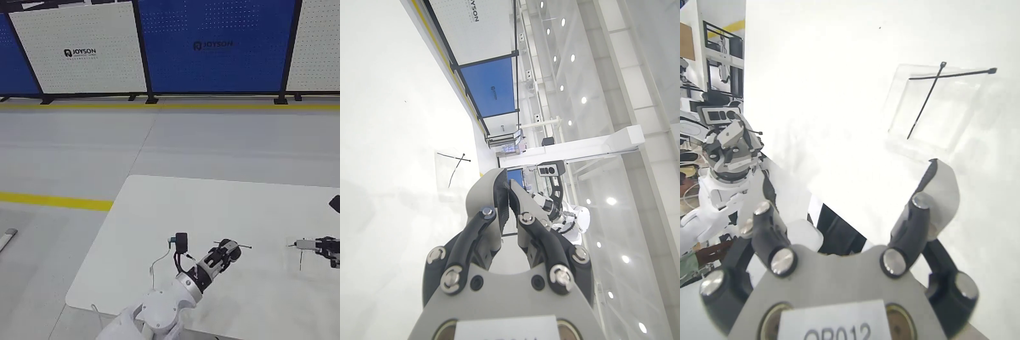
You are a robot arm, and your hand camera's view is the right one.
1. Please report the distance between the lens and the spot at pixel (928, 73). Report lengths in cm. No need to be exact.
20 cm
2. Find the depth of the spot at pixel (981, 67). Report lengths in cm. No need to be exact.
17 cm
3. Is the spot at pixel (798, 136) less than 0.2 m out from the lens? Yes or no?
no
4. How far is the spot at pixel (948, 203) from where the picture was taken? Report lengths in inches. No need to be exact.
3 in
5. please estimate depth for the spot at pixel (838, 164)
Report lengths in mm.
313 mm
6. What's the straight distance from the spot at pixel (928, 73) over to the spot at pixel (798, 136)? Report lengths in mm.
308 mm
